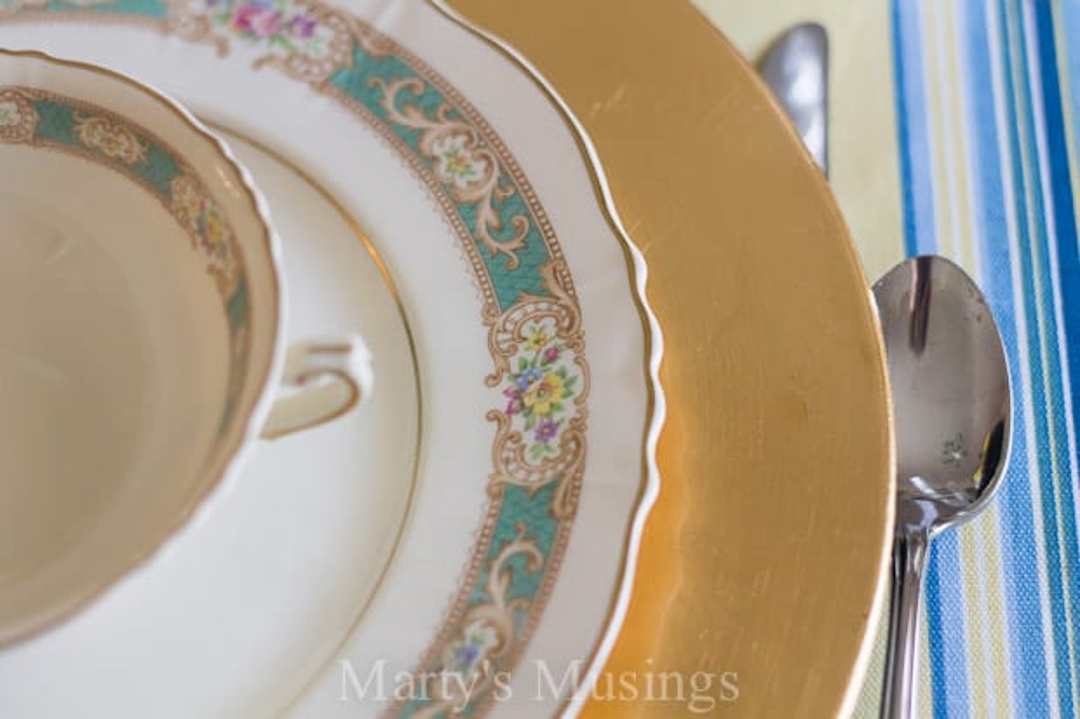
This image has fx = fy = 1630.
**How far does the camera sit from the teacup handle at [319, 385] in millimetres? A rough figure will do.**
341

